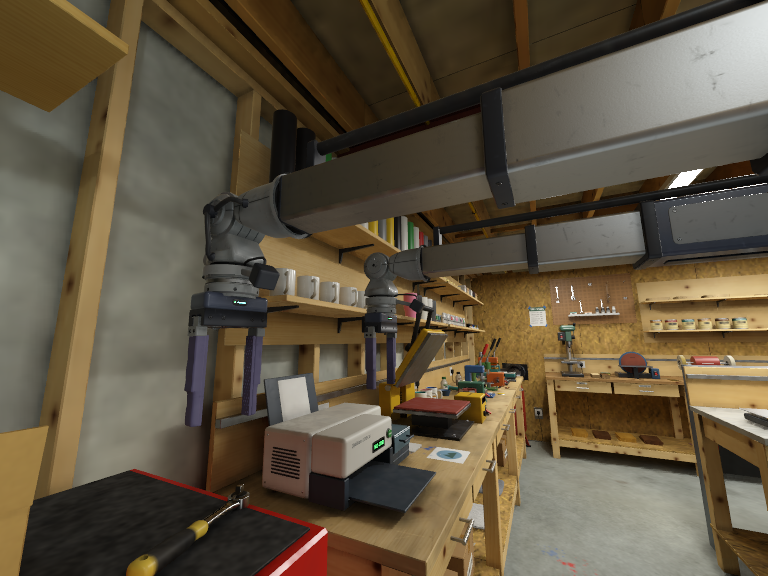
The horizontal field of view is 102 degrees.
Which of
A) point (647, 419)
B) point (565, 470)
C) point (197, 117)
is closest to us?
point (197, 117)

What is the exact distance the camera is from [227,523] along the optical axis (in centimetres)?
47.4

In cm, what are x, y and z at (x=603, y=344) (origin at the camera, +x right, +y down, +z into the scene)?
(276.5, 71.2, 396.2)

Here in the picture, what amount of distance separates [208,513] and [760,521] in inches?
146.04

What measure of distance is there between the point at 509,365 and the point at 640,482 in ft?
5.204

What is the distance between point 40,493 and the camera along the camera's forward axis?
613 millimetres

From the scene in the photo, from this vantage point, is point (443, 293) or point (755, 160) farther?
point (443, 293)

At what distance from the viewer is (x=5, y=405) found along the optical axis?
2.064ft

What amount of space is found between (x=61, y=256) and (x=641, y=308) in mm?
4991

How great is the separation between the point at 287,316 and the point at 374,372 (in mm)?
690

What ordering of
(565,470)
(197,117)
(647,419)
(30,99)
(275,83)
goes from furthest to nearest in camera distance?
1. (647,419)
2. (565,470)
3. (275,83)
4. (197,117)
5. (30,99)

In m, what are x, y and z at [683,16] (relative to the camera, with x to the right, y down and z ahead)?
(0.210, -0.190, 0.220)

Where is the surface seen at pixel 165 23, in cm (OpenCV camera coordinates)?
(-63.6, -76.9, 91.5)

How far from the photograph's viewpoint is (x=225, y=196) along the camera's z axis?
39.1 cm

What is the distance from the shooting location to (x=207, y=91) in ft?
3.586

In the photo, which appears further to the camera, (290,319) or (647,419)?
(647,419)

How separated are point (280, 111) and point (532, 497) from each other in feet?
10.623

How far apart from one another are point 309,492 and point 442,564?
1.197ft

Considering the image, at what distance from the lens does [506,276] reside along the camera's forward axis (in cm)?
459.9

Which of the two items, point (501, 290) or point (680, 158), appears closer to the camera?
point (680, 158)

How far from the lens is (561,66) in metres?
0.255

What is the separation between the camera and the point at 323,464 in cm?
79.8

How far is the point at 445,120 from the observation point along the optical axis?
138.0cm
